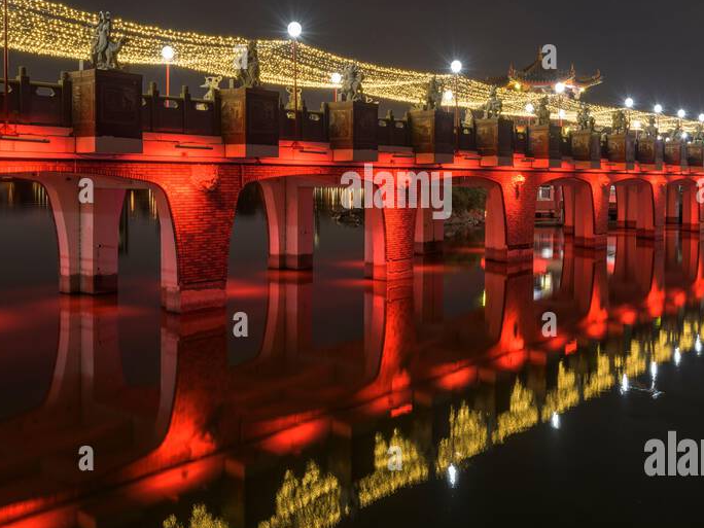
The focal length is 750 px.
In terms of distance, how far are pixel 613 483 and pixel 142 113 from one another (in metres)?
12.3

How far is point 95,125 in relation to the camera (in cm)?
1545

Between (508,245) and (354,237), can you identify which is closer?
(508,245)

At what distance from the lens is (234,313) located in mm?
19085

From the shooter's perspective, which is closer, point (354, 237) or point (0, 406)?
point (0, 406)

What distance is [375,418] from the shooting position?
1142 centimetres

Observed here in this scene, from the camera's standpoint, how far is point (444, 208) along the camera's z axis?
30847 millimetres

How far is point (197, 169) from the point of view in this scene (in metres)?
18.2

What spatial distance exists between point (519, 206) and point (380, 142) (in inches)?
321

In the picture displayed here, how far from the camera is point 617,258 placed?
102ft

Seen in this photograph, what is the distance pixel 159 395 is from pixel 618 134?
92.1ft

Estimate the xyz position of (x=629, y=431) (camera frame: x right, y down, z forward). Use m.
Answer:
(4.02, 2.43, 10.77)

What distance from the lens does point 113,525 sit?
312 inches

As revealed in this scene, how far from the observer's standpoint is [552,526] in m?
7.89

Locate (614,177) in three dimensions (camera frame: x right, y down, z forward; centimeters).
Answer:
(1261, -415, 3532)

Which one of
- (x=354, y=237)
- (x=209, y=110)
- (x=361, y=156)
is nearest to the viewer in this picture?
(x=209, y=110)

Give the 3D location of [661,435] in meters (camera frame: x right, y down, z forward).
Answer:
(4.40, 2.44, 10.55)

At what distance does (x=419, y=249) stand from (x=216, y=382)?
1807 cm

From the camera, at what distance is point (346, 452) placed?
10053mm

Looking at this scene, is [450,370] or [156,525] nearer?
[156,525]

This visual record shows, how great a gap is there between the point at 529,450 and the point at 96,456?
566 cm

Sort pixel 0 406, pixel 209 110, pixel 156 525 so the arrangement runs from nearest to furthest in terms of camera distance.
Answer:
pixel 156 525 < pixel 0 406 < pixel 209 110

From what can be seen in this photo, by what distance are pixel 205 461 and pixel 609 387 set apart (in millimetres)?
7146
